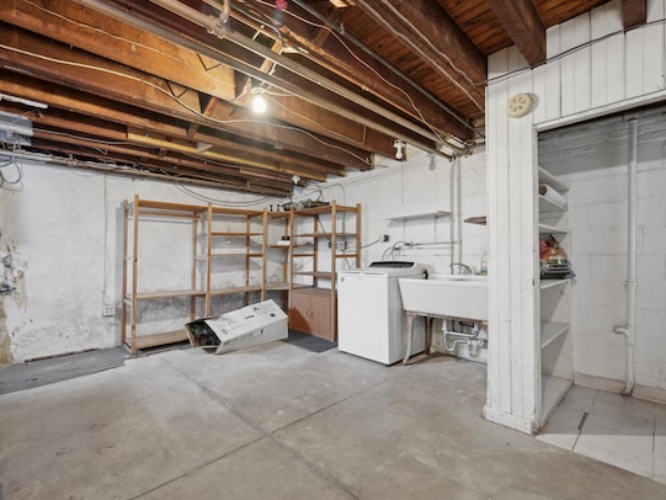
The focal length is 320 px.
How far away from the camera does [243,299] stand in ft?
16.4

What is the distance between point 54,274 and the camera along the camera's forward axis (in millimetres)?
3423

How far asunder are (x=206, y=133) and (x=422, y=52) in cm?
199

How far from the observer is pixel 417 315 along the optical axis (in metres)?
3.33

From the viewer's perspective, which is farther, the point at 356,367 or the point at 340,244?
the point at 340,244

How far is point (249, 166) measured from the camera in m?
3.99

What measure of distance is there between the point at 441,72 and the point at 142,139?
2527mm

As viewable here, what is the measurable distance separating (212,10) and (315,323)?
141 inches

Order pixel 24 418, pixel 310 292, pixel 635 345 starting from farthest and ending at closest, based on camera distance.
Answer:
pixel 310 292
pixel 635 345
pixel 24 418

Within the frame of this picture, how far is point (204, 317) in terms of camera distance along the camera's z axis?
13.8 feet

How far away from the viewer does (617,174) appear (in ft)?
9.03

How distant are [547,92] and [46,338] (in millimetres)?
5055

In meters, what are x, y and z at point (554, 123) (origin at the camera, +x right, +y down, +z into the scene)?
(1.30, -0.75, 2.01)

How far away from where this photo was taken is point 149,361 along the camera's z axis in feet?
10.7

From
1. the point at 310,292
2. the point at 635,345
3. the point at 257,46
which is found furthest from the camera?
the point at 310,292

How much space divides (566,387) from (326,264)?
3.09m

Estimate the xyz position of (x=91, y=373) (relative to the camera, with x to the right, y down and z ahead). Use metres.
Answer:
(-2.31, 1.18, 2.91)

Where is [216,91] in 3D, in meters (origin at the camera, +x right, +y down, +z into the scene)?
(-0.79, -1.06, 2.10)

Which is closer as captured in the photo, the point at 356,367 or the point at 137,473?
the point at 137,473

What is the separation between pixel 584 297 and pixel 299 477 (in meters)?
2.74

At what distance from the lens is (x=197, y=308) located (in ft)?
14.9

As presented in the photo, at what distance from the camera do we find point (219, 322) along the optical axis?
3.74 meters
